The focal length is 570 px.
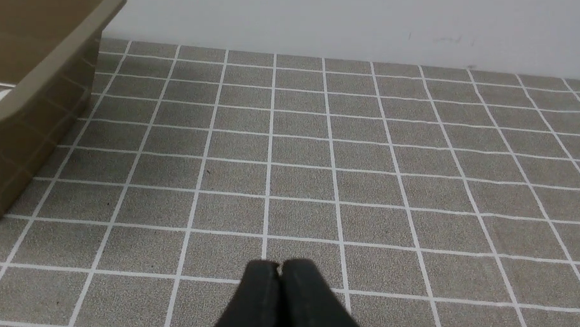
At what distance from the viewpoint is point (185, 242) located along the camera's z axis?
0.35 m

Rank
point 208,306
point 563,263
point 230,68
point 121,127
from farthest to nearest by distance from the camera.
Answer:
point 230,68 > point 121,127 > point 563,263 > point 208,306

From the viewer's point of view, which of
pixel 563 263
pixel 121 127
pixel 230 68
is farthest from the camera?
pixel 230 68

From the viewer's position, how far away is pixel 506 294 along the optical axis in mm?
350

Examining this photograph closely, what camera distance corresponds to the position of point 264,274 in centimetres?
10.6

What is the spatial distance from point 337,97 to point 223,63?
0.394 feet

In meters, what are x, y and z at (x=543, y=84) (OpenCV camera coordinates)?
(0.253, -0.079, 0.592)

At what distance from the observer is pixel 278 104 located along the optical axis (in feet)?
1.66

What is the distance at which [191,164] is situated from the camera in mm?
420

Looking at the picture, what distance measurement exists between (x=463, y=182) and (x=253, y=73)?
0.22 m

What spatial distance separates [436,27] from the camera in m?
0.56

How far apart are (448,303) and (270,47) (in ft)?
1.08

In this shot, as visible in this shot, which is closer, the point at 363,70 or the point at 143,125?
the point at 143,125

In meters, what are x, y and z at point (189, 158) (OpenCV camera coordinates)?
(-0.075, -0.004, 0.427)

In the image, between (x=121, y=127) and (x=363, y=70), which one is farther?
(x=363, y=70)

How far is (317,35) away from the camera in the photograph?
569 millimetres

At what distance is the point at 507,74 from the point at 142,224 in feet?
1.36

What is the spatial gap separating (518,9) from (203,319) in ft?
1.38

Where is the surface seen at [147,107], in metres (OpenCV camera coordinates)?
(-0.120, -0.047, 0.478)

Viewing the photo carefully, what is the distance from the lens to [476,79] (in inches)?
23.05

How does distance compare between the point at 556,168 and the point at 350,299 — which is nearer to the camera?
the point at 350,299

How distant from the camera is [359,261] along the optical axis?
35.8cm

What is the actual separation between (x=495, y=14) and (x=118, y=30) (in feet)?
1.20
